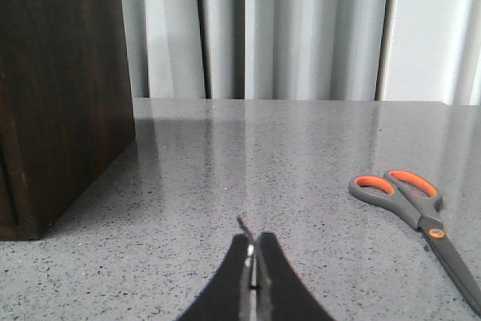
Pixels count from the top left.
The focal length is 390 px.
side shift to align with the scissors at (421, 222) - 13.4cm to the right.
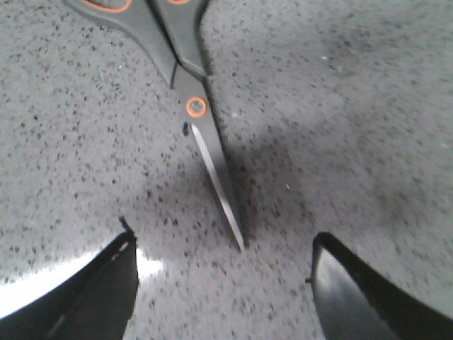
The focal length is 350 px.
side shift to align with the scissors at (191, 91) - 2.0cm to the left.
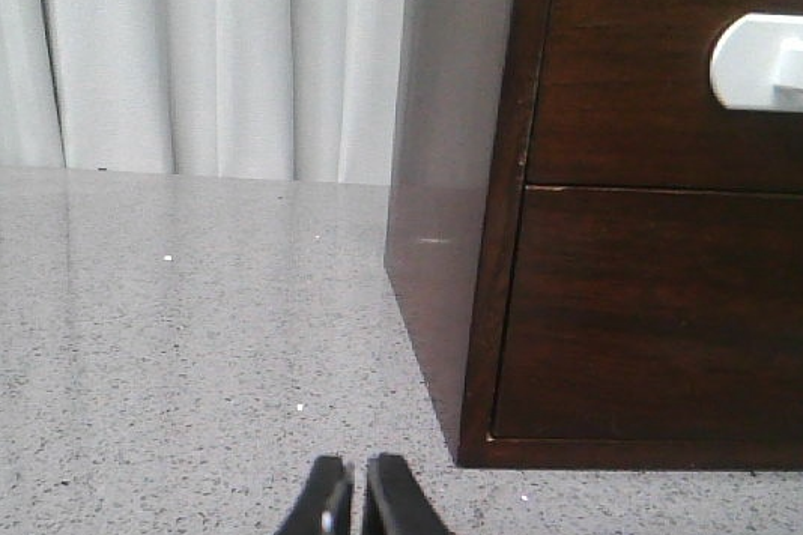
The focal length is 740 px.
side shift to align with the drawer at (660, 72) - 10.0cm to the right.
